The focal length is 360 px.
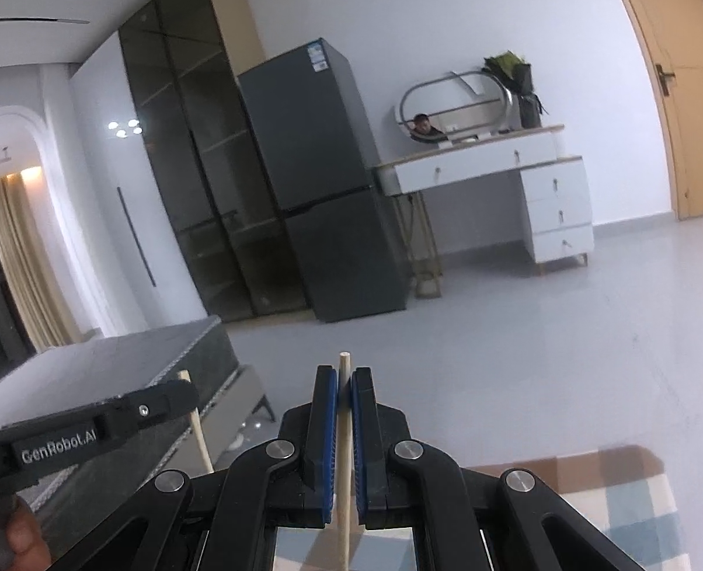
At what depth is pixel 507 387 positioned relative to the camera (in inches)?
41.55

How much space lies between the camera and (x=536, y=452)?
77.3cm

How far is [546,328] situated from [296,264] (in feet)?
4.325

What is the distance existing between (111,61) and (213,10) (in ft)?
3.017

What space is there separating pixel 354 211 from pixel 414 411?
96.7 centimetres

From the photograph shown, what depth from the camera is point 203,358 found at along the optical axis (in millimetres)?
1020

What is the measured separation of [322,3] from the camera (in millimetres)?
1725

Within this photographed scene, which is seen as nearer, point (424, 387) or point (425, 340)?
point (424, 387)

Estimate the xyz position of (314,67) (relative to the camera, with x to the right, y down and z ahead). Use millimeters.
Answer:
(-168, -1010, 1442)

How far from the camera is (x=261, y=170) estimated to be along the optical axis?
5.887 ft

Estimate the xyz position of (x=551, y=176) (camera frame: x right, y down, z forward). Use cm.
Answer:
(93.1, -50.6, 143.3)

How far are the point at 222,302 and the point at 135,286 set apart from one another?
833mm

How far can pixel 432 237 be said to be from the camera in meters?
2.075

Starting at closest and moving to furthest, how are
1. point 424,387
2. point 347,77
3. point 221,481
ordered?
point 221,481 → point 424,387 → point 347,77

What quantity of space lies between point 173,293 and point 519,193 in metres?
2.270

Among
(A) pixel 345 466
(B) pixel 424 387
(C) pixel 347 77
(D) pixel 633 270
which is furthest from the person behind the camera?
(C) pixel 347 77

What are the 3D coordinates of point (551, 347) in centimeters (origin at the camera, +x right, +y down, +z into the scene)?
(72.9, 22.4, 115.5)

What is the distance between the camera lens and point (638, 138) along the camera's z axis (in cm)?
155.8

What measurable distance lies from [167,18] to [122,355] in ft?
6.473

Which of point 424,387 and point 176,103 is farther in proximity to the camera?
point 176,103

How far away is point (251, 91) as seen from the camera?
1.546 meters

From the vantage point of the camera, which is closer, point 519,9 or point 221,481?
point 221,481

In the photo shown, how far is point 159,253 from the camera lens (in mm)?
2209
